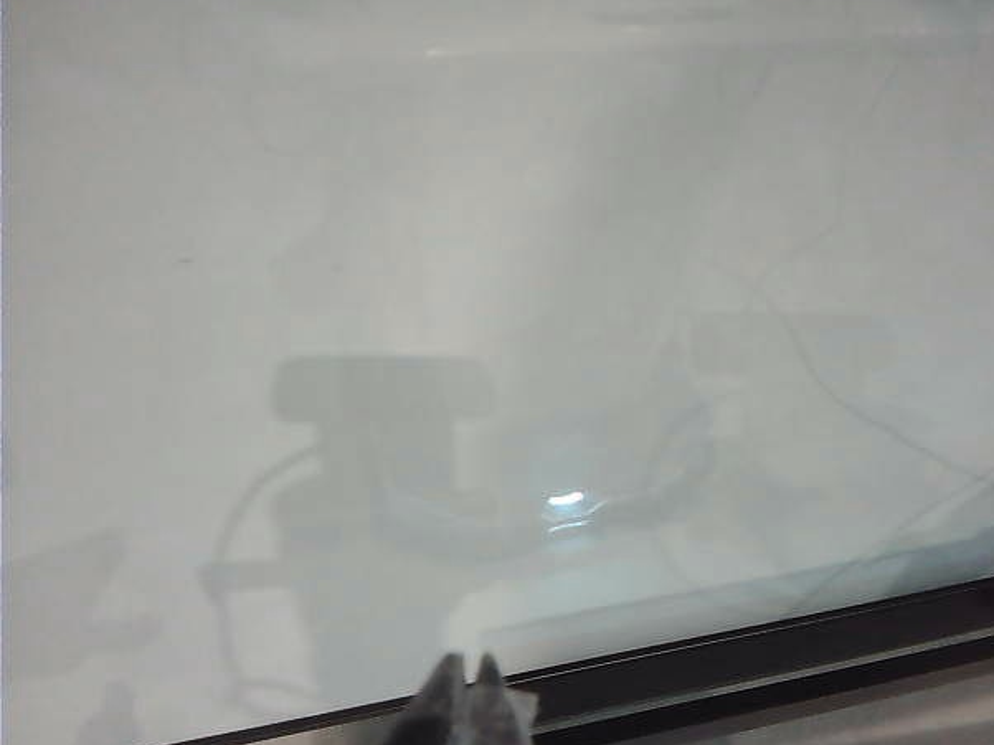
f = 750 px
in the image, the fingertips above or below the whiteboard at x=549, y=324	below
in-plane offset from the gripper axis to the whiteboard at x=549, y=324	1.0 centimeters right; 7.3 centimeters down
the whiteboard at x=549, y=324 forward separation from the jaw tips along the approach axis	27.0 centimeters
